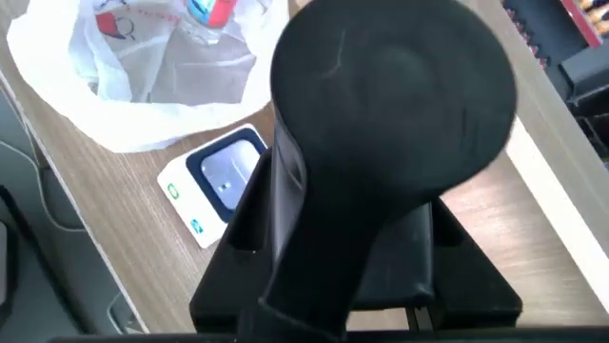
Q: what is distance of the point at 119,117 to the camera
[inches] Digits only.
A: 10.9
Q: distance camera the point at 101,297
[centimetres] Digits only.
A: 88.0
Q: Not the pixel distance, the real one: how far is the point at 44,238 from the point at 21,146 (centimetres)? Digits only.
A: 28.0
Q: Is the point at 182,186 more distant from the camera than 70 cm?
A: no
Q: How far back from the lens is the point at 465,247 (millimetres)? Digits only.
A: 82
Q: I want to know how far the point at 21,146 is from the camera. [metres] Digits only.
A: 0.896
